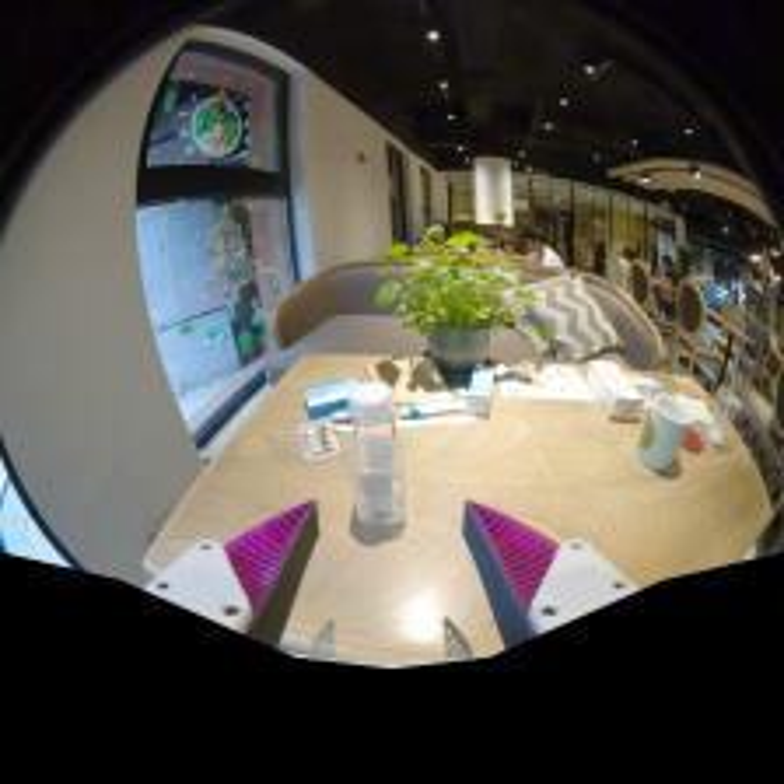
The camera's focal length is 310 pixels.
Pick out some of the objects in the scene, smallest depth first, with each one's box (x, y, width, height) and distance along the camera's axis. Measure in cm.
1. clear plastic bottle: [346, 382, 60, 143], 27.6 cm
2. pill blister pack: [298, 420, 42, 38], 47.3 cm
3. blue and white box: [469, 364, 25, 52], 51.7 cm
4. green potted plant: [378, 224, 158, 150], 51.9 cm
5. blue and white box: [304, 378, 56, 42], 52.8 cm
6. patterned cushion: [514, 276, 109, 88], 116.2 cm
7. beige sofa: [266, 259, 396, 126], 164.0 cm
8. chair: [606, 256, 17, 34], 291.9 cm
9. white pendant lamp: [472, 158, 42, 70], 399.6 cm

